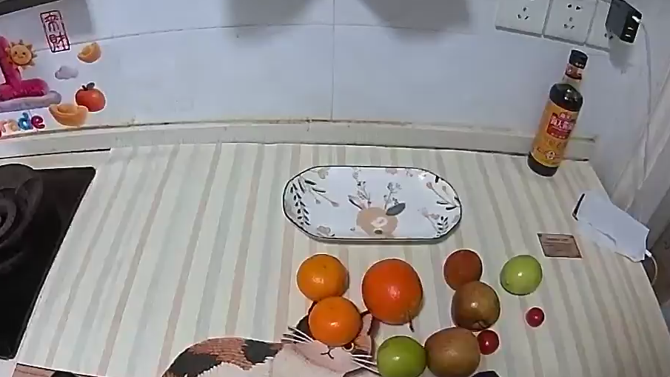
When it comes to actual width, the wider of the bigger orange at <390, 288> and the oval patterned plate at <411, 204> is the oval patterned plate.
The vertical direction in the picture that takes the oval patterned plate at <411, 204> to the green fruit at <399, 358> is down.
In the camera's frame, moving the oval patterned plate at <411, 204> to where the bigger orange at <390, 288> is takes 8 cm to the left, 11 cm down and 16 cm back.
